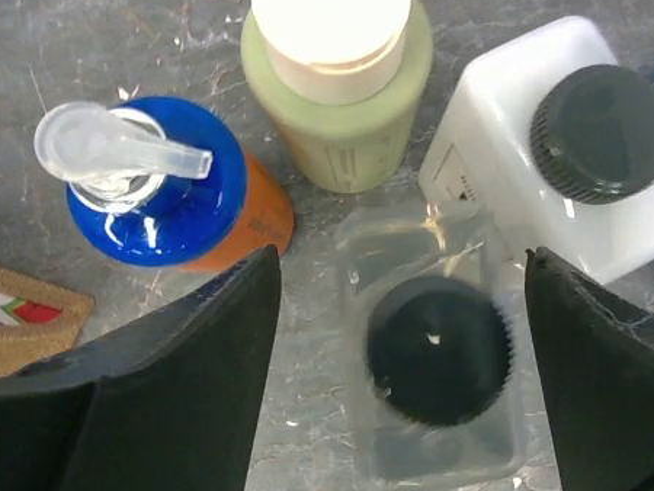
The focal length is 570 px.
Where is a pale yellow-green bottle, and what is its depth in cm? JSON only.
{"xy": [336, 39], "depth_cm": 16.5}
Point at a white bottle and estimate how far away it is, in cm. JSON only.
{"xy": [551, 138], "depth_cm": 14.2}
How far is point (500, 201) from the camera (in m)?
0.181
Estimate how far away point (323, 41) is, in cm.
16.5
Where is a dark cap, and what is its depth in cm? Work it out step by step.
Location: (603, 124)
Edges: (564, 78), (638, 189)
Size in pixels = √((638 − 564)² + (189 − 78)²) = 133 px
Actual size ≈ 3.4 cm
Distance = focal length × actual size / size in pixels = 570 × 3.4 / 133 = 14.6 cm
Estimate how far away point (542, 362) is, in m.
0.134
